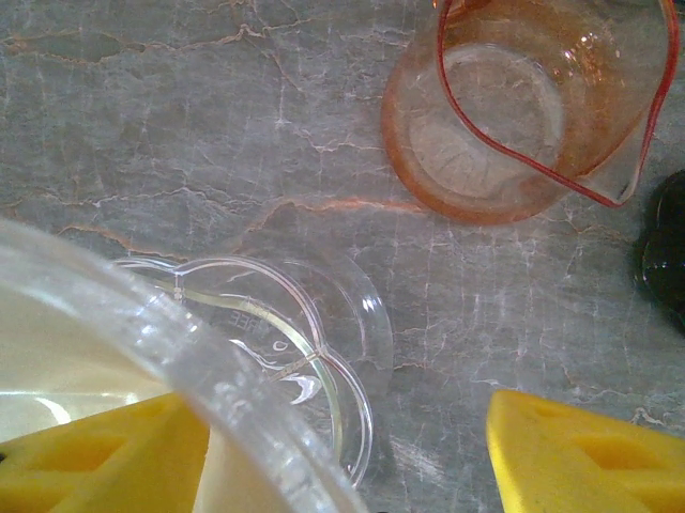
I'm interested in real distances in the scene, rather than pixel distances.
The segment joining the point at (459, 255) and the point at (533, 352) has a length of 63 mm.
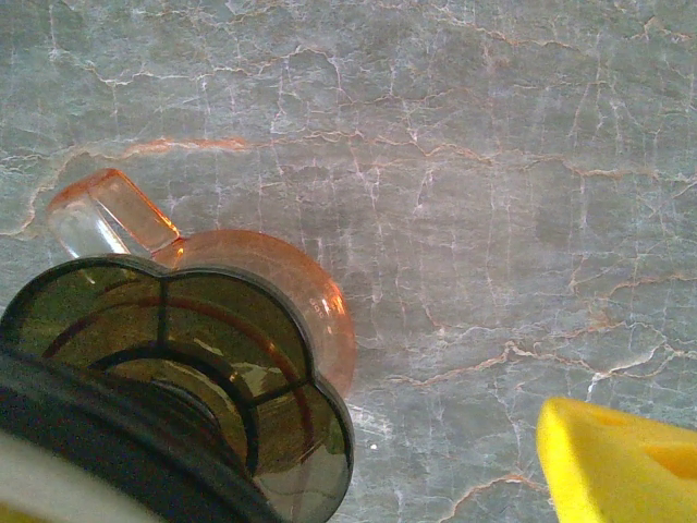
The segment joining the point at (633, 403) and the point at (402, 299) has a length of 129 mm.
